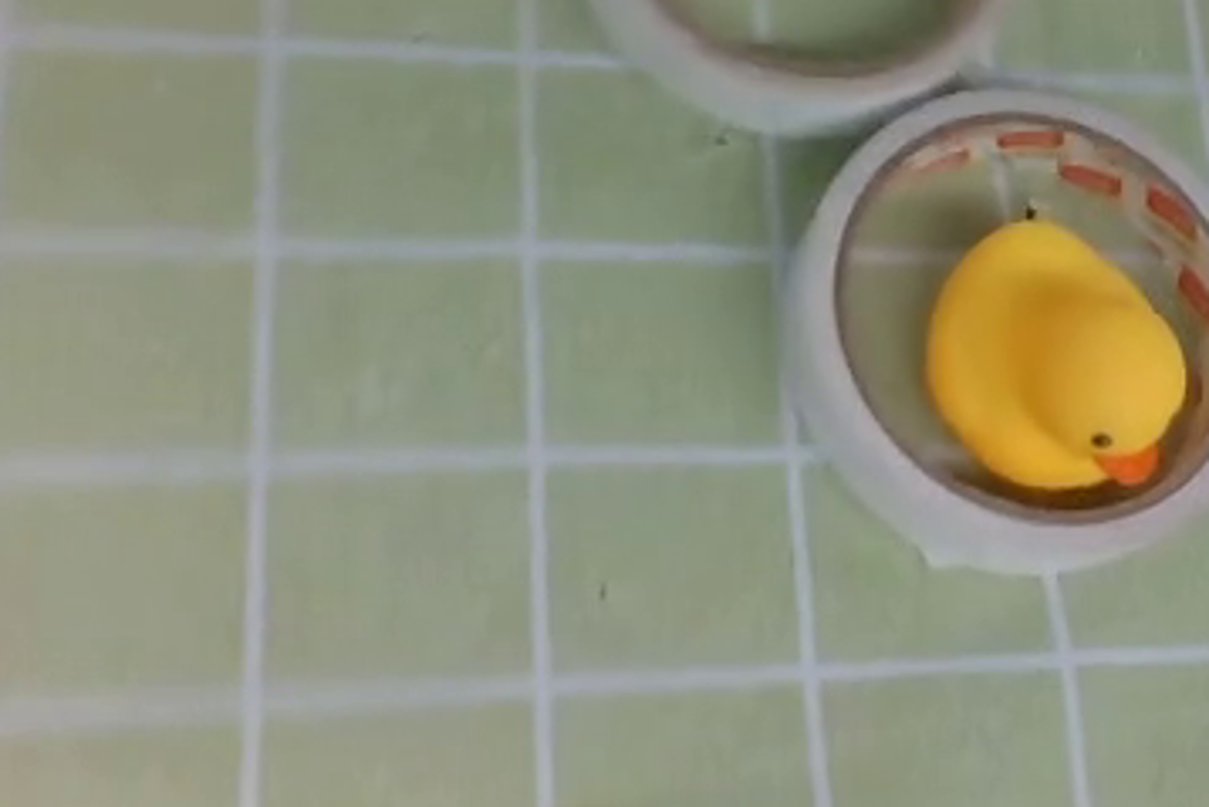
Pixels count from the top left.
Operator: If your backpack had only a little room left, which would be easier to squeeze in: the tape roll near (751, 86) or the yellow toy duck?
Robot: the yellow toy duck
Operator: Is a left pan the correct fix for the yellow toy duck being off-centre?
Robot: no
Operator: If the arm swaps the places of the tape roll and the yellow toy duck, which way does the tape roll travel in the image, right or left?
Robot: right
Operator: If paint floods the photo upward from the bottom, does the yellow toy duck stay clear of it longer than the tape roll?
Robot: no
